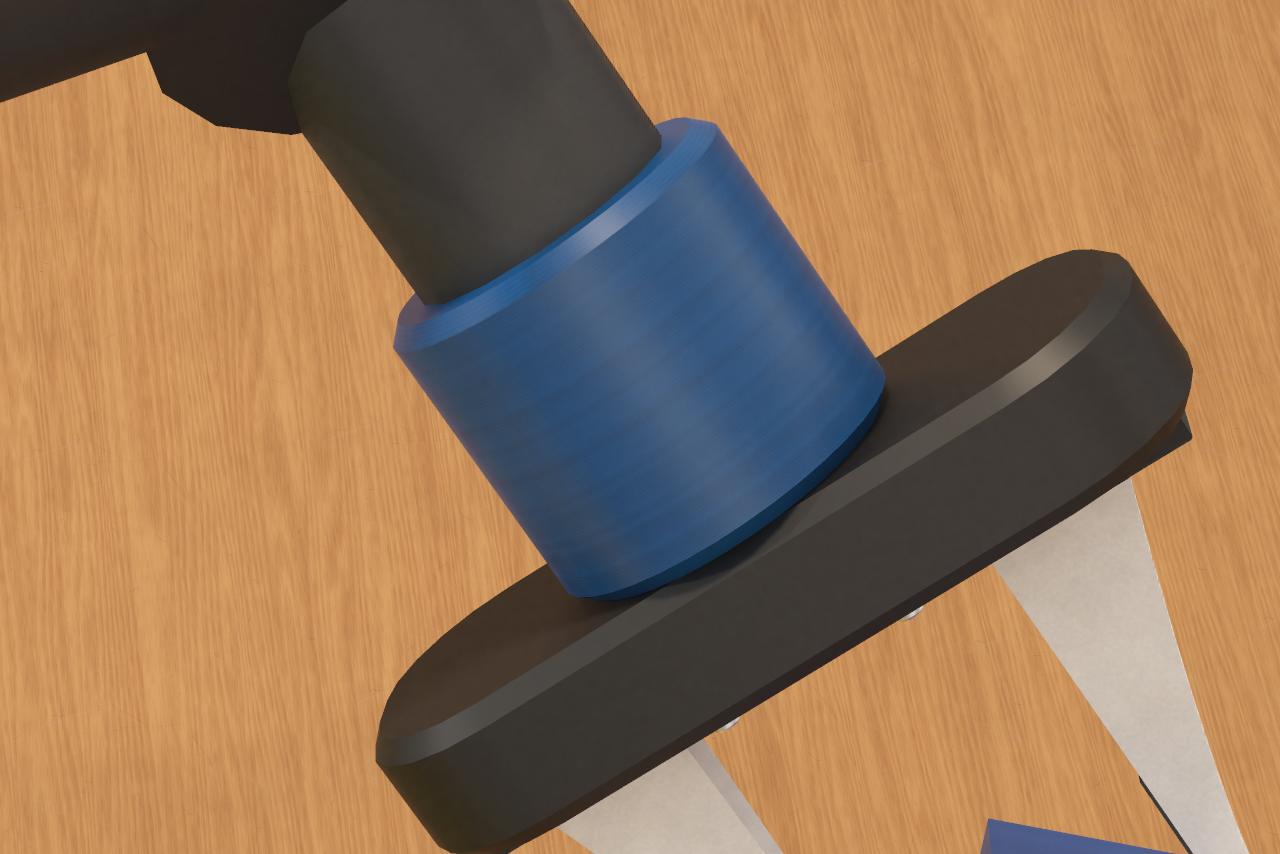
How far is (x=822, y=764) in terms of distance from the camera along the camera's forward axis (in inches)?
69.44

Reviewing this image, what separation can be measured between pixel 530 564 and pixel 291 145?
0.290 metres

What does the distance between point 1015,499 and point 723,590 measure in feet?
0.153

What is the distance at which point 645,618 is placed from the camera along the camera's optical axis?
1.805 ft

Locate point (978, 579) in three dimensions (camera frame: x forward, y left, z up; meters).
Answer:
(1.834, -0.173, -0.078)

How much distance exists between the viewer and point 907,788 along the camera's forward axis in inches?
69.35

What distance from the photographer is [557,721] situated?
0.555m

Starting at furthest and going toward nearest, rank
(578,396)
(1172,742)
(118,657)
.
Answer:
(118,657) > (1172,742) > (578,396)

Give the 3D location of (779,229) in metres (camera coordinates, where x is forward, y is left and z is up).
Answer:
(0.556, -0.022, 0.031)

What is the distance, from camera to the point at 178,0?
1.690ft

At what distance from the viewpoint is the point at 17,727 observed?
1.725 metres

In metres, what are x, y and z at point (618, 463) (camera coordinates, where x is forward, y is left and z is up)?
(0.541, 0.003, -0.006)

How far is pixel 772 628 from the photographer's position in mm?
548

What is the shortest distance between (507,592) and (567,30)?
107 mm

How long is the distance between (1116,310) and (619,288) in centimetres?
7.6

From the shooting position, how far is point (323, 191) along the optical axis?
1.925 metres

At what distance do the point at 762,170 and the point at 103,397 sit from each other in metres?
0.387

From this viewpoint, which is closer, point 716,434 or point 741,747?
point 716,434

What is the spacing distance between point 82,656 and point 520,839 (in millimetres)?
1214

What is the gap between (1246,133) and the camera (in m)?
2.020

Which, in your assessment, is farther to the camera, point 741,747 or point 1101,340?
point 741,747

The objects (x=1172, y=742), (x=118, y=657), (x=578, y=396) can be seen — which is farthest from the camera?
(x=118, y=657)
